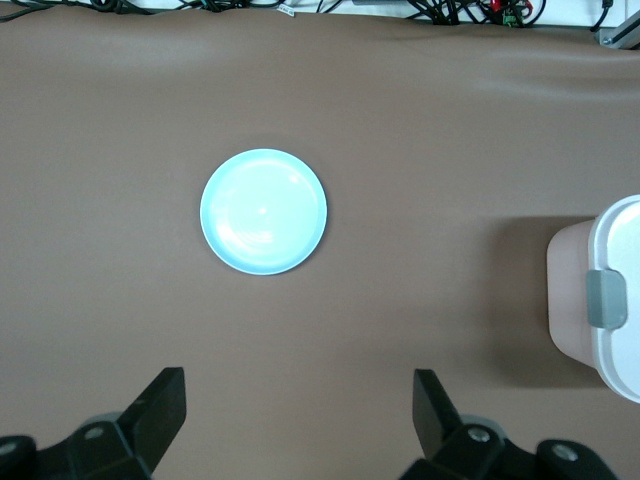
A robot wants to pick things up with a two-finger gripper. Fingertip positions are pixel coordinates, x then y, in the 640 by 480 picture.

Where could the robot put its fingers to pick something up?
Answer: [[295, 182], [314, 165]]

